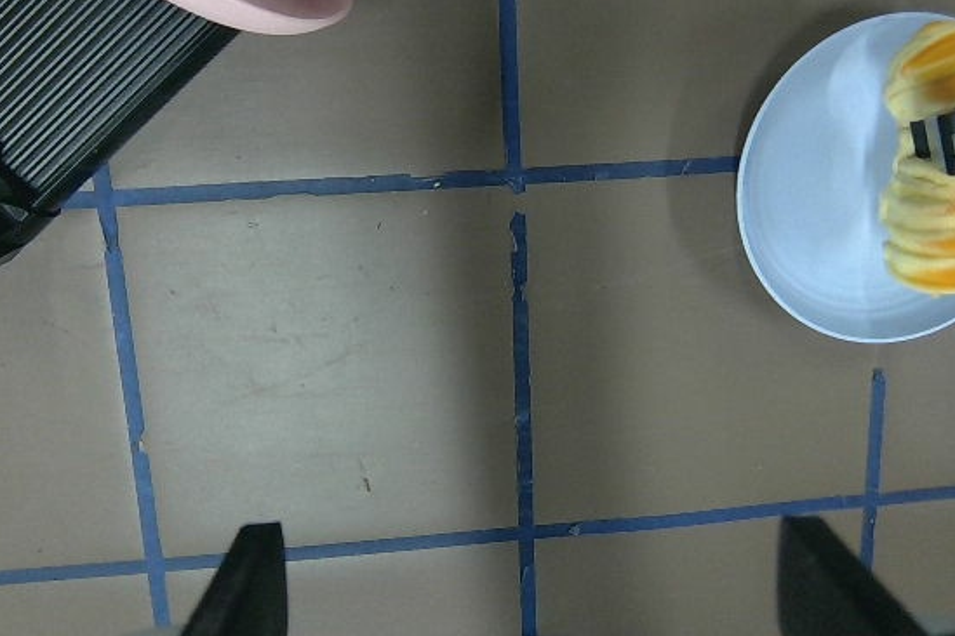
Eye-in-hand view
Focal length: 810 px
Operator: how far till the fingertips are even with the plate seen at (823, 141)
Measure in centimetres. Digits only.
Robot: 35.2
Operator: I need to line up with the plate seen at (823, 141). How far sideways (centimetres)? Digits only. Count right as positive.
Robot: 20.8
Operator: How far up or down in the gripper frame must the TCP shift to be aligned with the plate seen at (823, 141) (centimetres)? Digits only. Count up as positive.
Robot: 8.6
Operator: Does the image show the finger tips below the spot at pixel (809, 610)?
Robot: no
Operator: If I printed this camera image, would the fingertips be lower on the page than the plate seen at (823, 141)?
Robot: yes
